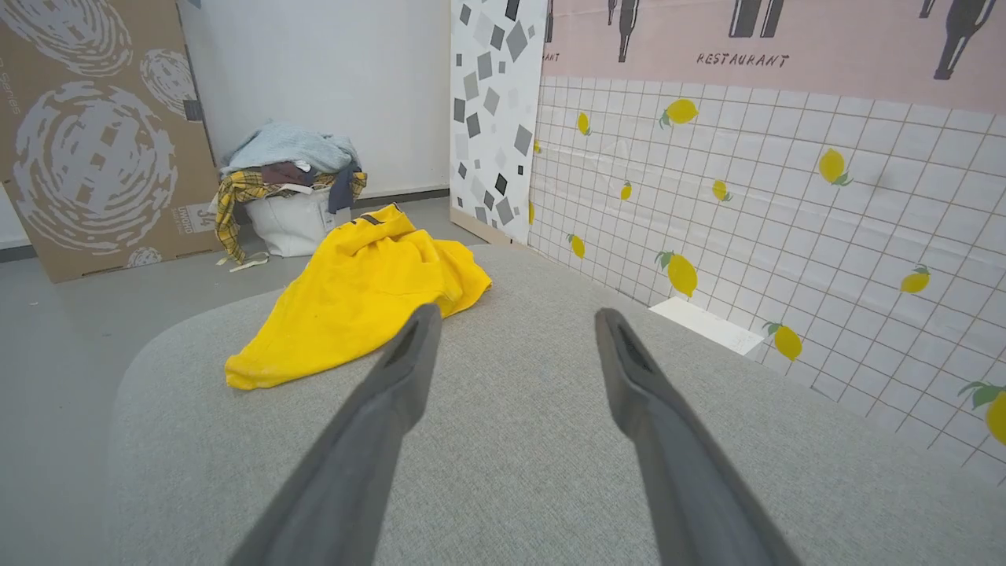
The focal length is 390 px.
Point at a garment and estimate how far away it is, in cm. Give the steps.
Location: (280, 142)
Edge pixels: (235, 150), (352, 145)
Span in the image = √((352 − 235)² + (150 − 145)²) = 117 px
Actual span ≈ 39.3 cm
Depth = focal length × actual span / span in the image = 390 × 39.3 / 117 = 131.0 cm
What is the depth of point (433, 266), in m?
0.401
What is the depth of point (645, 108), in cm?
91.1
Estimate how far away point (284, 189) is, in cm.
125.7
